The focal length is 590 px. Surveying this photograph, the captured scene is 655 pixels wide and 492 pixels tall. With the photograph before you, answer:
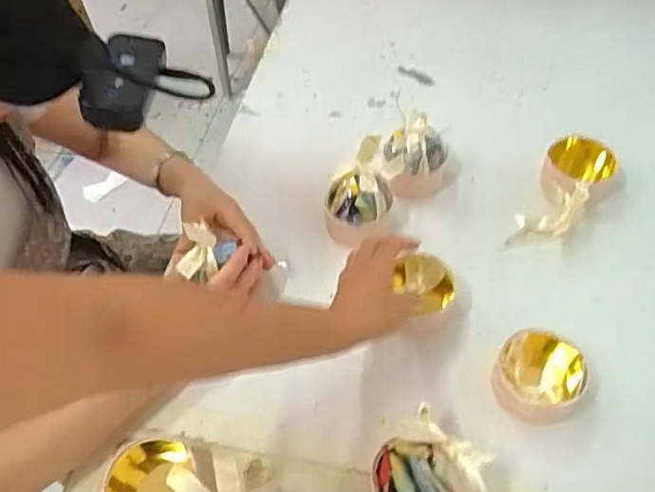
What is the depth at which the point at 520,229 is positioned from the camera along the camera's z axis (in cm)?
72.0

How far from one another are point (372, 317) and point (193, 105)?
1722 millimetres

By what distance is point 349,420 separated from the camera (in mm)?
587

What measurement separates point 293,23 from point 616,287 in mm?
689

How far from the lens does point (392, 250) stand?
1.829 ft

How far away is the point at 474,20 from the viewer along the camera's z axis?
3.338 feet

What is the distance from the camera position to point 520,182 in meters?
0.770

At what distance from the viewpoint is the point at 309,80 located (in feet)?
3.063

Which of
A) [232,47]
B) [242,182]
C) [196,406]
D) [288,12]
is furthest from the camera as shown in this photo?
[232,47]

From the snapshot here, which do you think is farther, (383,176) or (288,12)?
(288,12)

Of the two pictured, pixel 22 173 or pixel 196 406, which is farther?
pixel 22 173

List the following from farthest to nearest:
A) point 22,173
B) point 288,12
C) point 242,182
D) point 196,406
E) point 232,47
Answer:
point 232,47 > point 288,12 > point 242,182 > point 22,173 > point 196,406

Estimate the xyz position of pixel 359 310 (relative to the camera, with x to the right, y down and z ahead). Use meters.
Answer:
(0.028, 0.056, 0.517)

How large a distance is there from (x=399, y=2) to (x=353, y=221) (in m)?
0.562

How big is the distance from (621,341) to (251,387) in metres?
0.401

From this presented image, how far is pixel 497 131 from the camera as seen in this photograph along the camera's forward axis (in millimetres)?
834

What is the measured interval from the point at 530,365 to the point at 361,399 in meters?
0.174

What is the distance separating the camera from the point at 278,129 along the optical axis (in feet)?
2.919

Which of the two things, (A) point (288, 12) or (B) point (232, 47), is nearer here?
(A) point (288, 12)

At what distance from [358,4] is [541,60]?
34.0 centimetres

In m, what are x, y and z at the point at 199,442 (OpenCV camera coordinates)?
(-0.128, 0.196, 0.589)

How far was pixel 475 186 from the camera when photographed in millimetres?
774

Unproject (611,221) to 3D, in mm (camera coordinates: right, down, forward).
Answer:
(351, -30, 727)
